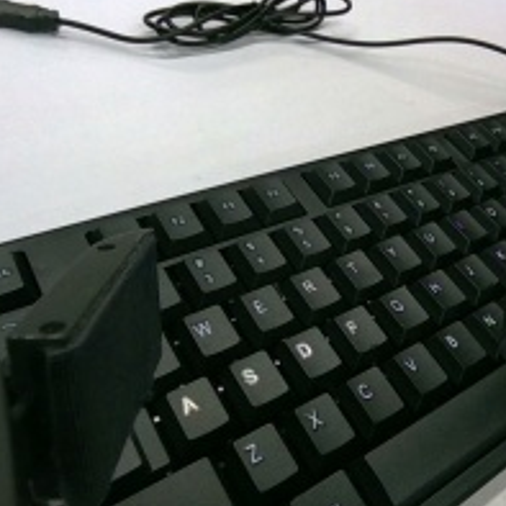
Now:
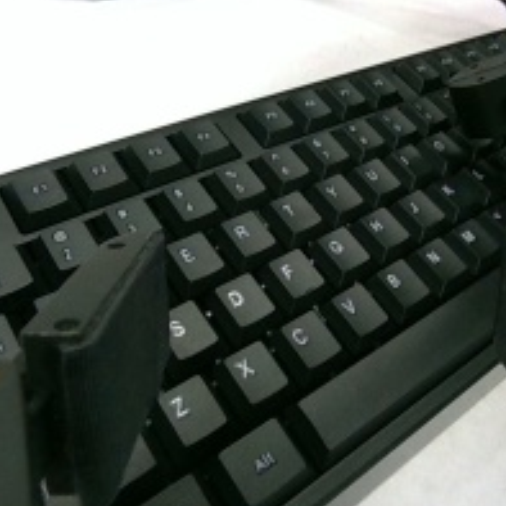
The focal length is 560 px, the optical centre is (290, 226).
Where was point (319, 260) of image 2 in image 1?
[381, 318]
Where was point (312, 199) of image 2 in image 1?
[373, 257]
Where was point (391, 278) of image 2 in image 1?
[450, 339]
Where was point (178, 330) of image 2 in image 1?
[251, 378]
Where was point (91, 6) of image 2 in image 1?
[162, 66]
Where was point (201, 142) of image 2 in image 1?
[270, 198]
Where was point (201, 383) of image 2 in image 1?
[274, 431]
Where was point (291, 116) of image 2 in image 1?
[353, 177]
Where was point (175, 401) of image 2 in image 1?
[250, 448]
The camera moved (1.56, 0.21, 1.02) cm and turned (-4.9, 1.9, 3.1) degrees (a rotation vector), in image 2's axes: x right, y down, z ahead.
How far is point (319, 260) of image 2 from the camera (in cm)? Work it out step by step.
Same point in image 1: (381, 318)
Lens distortion: small
Corrected for the turn = (381, 318) rotated by (4.9, -1.9, -3.1) degrees = (365, 265)
Shift in x = 365 - 319 = 46 px
Pixels from centre = 365 - 290 = 75 px
Depth = (focal length * move right - pixels from centre * move ahead) / shift = (560 * 1.56 - 75 * 1.02) / 46 = (873.6 - 76.5) / 46 = 797.1 / 46 = 17.3 cm
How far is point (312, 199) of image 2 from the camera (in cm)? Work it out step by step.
Same point in image 1: (373, 257)
Lens distortion: small
Corrected for the turn = (373, 257) rotated by (4.9, -1.9, -3.1) degrees = (354, 205)
Shift in x = 354 - 312 = 42 px
Pixels from centre = 354 - 290 = 64 px
Depth = (focal length * move right - pixels from centre * move ahead) / shift = (560 * 1.56 - 64 * 1.02) / 42 = (873.6 - 65.28) / 42 = 808.32 / 42 = 19.2 cm
